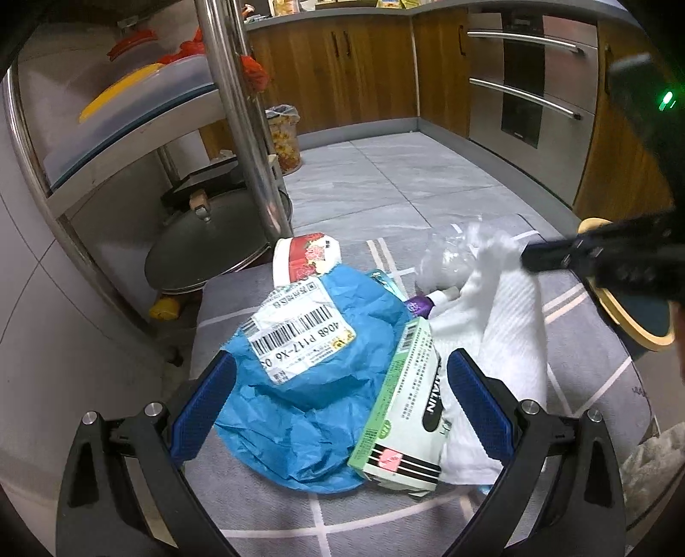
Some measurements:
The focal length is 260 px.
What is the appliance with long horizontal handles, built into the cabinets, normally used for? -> It is normally used for heating or processing items in a kitchen, as an oven or a similar built-in appliance would be.
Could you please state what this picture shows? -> The picture shows a kitchen floor seen from a gripper's camera, with assorted packaging and a white cloth piled on a grey surface, a metal rack on the left and wooden cabinets in the background.
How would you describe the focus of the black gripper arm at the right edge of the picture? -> Blurry and out of focus
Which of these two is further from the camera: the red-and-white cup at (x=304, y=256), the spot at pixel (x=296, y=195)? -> spot at pixel (x=296, y=195)
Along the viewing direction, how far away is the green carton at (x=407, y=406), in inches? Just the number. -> 6.5
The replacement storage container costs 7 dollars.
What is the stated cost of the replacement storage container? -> 7 dollars
